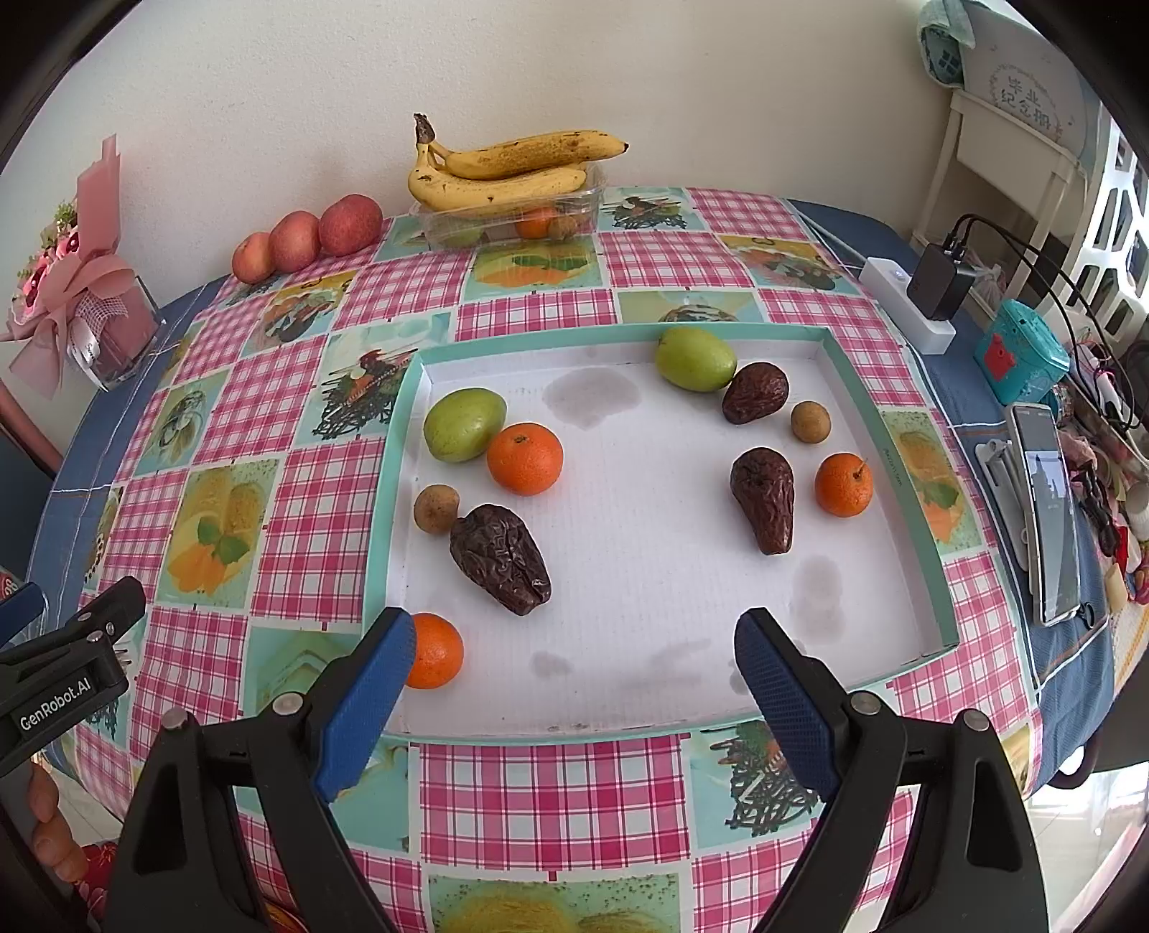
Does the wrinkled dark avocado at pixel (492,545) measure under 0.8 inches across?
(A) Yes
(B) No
(B) No
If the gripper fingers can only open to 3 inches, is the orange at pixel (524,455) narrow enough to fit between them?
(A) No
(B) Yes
(B) Yes
